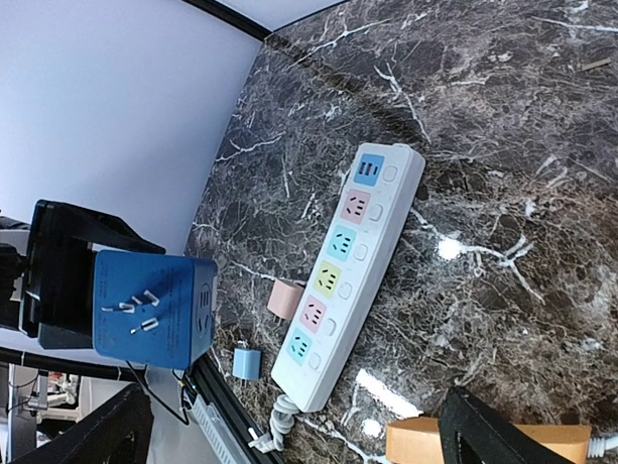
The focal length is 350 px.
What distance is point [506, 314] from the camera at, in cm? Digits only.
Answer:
24.3
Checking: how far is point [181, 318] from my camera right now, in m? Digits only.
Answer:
0.162
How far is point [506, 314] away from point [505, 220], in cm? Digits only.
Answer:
7.9
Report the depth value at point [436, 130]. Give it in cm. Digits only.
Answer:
33.9
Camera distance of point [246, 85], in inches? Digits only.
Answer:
31.1
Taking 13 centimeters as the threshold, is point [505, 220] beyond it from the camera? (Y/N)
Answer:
Y
